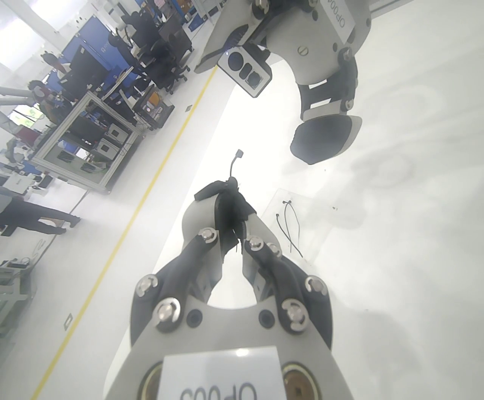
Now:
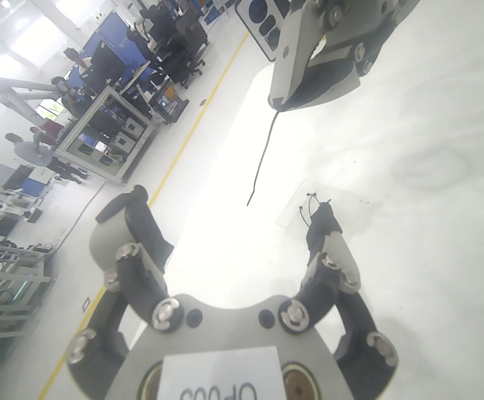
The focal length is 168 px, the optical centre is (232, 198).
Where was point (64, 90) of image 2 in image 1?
[41, 96]
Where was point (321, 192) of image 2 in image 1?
[295, 200]
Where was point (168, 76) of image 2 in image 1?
[152, 82]
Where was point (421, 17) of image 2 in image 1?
[378, 35]
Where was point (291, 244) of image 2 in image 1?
hidden
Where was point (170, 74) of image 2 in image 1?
[154, 80]
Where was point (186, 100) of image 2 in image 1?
[172, 106]
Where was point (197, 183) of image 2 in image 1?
[184, 189]
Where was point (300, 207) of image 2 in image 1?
[277, 214]
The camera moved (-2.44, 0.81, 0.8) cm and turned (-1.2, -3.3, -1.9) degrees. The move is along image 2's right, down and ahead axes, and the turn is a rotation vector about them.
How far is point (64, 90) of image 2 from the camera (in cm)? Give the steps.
In image 1: (41, 96)
Lens distortion: small
Without the rotation = (41, 96) rotated by (1.2, 3.3, 1.9) degrees = (63, 92)
Parallax in y = 92 - 90 = 2 px, too small to triangulate
Depth ≈ 251.9 cm
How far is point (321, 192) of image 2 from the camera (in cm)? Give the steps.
In image 1: (295, 200)
Lens distortion: small
Without the rotation = (295, 200) rotated by (1.2, 3.3, 1.9) degrees = (306, 199)
Parallax in x = 306 - 321 = -15 px
Pixels from centre = 306 - 232 = 74 px
Depth = (focal length · move right - pixels from centre · move ahead) / parallax = (168 · (-2.44) - 74 · 0.8) / (-15) = (-409.92 - 59.2) / (-15) = -469.12 / (-15) = 31.3 cm
